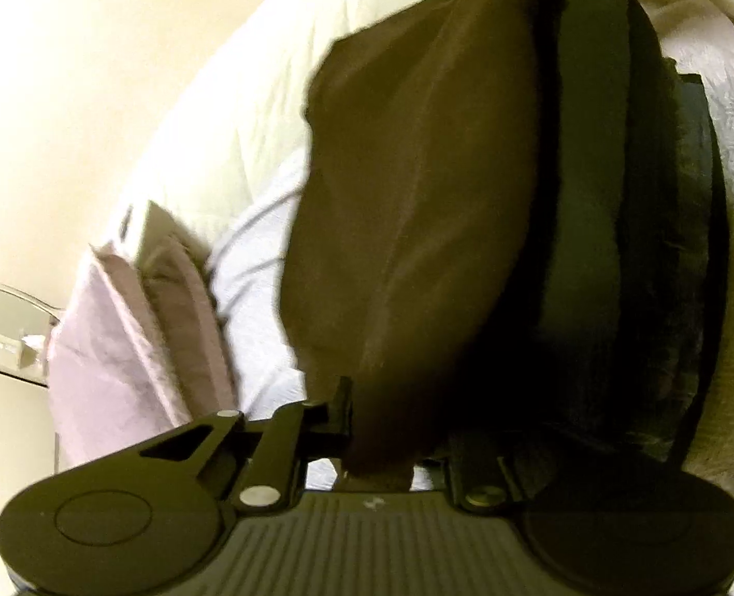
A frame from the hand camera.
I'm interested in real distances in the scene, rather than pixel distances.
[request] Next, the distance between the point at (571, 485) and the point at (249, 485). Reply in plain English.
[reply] As the crow flies, the point at (571, 485) to the point at (249, 485) is 2.4 inches.
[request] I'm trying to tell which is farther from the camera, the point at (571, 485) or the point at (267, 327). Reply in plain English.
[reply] Of the point at (571, 485) and the point at (267, 327), the camera is farther from the point at (267, 327).
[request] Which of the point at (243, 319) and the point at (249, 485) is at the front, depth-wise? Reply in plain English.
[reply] Of the point at (243, 319) and the point at (249, 485), the lower depth value goes to the point at (249, 485).
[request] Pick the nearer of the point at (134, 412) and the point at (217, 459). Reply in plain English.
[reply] Measured from the camera, the closer of the point at (134, 412) and the point at (217, 459) is the point at (217, 459).
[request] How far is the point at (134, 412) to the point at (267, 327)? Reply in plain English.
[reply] Measured point to point, the point at (134, 412) and the point at (267, 327) are 9.3 inches apart.
